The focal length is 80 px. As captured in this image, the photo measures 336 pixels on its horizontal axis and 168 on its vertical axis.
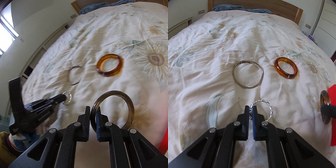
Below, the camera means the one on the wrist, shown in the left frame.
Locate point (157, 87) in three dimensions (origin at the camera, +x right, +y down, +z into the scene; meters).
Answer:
(0.144, 0.005, 0.107)

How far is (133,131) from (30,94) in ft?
1.77

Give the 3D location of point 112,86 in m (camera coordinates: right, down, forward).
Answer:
(0.066, 0.005, 0.174)

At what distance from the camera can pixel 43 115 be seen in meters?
0.14

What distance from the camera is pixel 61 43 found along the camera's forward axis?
62.1cm

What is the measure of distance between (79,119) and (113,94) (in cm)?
6.2

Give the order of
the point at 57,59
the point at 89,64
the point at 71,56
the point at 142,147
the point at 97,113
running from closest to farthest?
the point at 142,147, the point at 97,113, the point at 89,64, the point at 71,56, the point at 57,59

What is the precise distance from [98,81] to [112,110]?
0.274 feet

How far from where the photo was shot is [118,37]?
249mm

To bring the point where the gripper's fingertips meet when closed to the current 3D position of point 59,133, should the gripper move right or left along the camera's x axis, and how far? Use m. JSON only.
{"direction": "left", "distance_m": 0.041}

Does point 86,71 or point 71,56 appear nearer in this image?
point 86,71

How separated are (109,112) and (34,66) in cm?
154.1

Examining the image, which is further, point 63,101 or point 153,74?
point 63,101

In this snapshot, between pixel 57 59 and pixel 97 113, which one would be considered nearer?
pixel 97 113

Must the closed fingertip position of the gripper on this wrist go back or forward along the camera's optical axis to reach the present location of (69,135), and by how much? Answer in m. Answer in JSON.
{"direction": "back", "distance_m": 0.067}

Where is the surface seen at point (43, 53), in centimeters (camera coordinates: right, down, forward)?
(-81.4, -59.6, 135.7)

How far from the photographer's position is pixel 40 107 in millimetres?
157

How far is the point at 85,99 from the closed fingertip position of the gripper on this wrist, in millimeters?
69

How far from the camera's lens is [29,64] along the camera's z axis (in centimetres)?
116.7

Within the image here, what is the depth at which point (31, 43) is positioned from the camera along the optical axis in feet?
3.58

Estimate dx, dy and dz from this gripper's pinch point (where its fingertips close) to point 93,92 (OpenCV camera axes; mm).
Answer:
(8, -23, 69)

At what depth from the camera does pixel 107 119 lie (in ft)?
0.28

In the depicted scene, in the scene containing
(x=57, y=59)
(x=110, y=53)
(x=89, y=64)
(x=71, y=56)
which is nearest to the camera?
(x=110, y=53)

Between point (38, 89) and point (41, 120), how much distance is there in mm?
263

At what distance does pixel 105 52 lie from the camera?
242 millimetres

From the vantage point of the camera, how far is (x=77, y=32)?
1.707 feet

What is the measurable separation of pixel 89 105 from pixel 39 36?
1.67 meters
